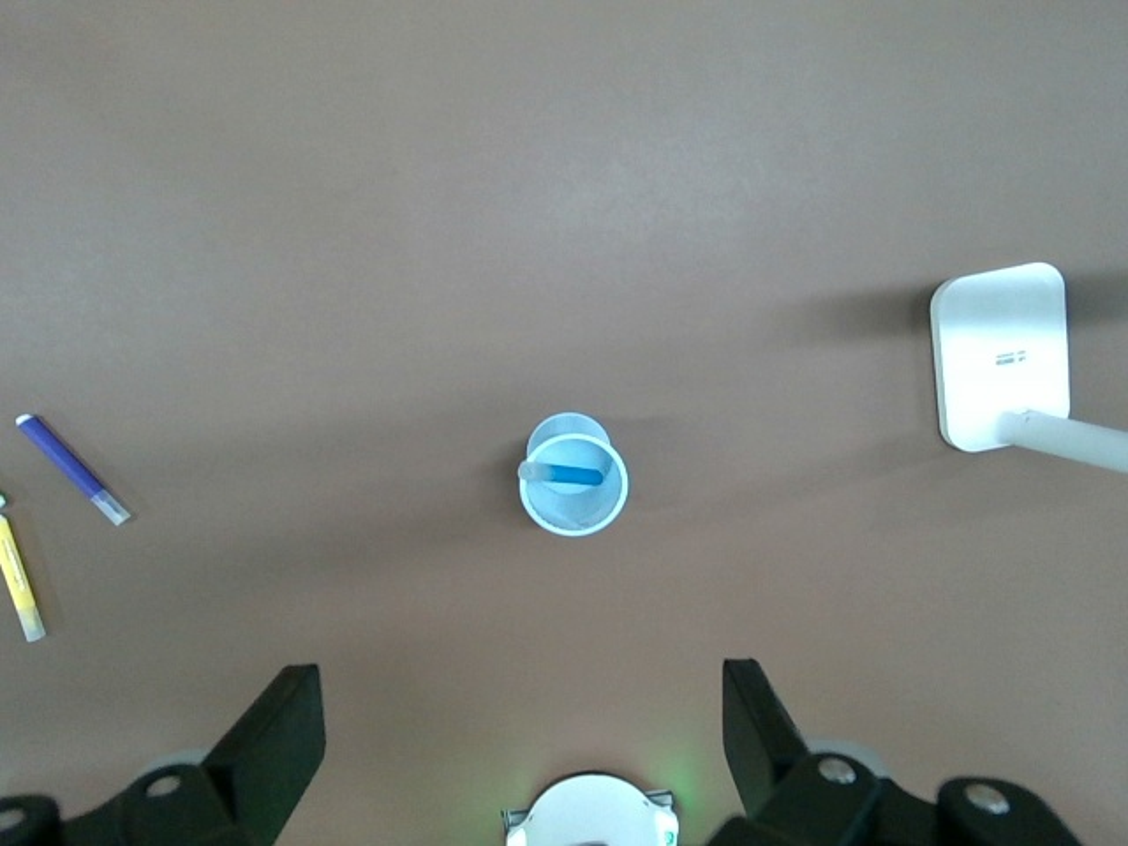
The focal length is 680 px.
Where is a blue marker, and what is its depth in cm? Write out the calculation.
Location: (32, 427)
Edges: (22, 416), (124, 519)
Size in pixels = sqrt((124 - 22)^2 + (519 - 416)^2) = 145 px
Real size: about 13.1 cm
Distance from the camera = focal length * real size / size in pixels = 680 * 13.1 / 145 = 61.4 cm
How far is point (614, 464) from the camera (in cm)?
58.5
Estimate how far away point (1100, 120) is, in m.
0.61
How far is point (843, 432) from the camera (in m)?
0.67
